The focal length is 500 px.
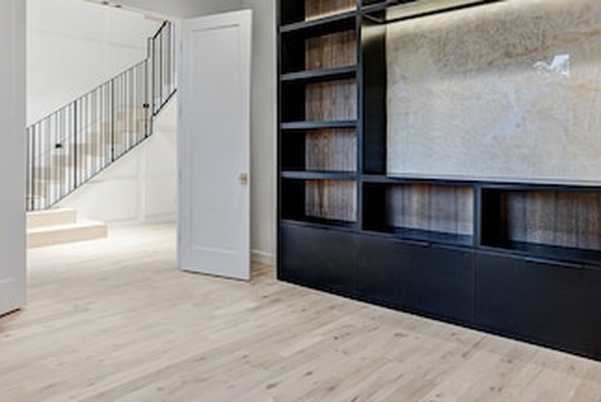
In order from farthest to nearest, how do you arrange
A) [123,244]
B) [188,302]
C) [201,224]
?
[123,244] → [201,224] → [188,302]

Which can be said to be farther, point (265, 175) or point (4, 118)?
point (265, 175)

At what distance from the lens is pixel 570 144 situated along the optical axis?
3.41 m

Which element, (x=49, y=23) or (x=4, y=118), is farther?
(x=49, y=23)

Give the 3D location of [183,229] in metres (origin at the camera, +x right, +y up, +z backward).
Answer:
(-1.20, -0.27, -4.94)

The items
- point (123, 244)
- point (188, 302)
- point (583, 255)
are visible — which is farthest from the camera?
point (123, 244)

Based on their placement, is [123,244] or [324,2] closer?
[324,2]

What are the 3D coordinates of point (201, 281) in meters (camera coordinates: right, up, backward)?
(-0.93, -0.72, -4.59)

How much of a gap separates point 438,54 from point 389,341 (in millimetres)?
2162

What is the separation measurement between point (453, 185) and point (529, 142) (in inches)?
22.6

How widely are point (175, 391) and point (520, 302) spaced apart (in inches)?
85.7

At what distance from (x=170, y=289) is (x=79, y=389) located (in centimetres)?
179

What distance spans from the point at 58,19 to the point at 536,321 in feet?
26.5

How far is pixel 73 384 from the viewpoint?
2.60m

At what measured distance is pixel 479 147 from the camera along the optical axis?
3777mm

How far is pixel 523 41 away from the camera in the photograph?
11.6 feet

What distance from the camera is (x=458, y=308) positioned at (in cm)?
363

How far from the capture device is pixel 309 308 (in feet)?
13.0

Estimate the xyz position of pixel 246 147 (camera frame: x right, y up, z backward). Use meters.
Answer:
(-0.52, 0.51, -4.54)

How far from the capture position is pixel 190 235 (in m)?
4.92

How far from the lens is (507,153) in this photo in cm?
366

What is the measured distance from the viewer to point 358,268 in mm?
4091

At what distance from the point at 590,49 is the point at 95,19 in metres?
7.76
